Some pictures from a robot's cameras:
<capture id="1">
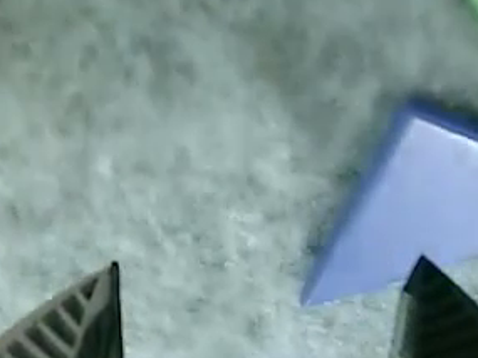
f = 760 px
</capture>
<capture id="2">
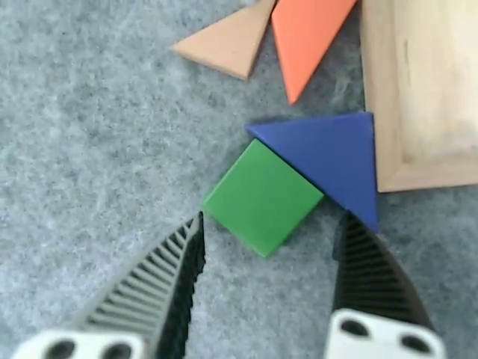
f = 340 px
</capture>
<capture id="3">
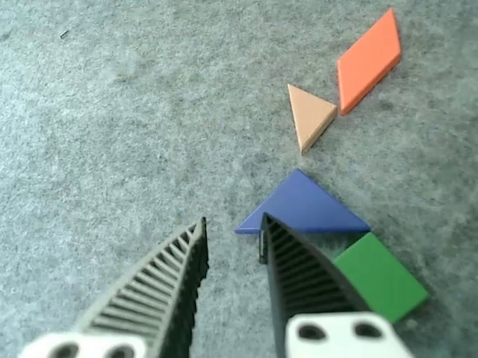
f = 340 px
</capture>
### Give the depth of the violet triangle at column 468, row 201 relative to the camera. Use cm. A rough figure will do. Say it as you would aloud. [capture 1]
sixteen centimetres

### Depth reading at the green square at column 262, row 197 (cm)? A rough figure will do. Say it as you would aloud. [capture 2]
fourteen centimetres

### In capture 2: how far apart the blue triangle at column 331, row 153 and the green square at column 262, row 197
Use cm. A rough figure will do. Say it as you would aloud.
three centimetres

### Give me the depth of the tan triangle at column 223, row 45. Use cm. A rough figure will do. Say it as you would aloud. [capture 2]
thirteen centimetres

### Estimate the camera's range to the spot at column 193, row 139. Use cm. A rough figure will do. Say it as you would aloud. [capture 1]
seventeen centimetres

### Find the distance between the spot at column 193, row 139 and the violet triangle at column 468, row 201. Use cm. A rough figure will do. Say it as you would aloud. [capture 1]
six centimetres

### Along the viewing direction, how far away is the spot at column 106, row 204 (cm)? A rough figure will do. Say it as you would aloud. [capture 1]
seventeen centimetres

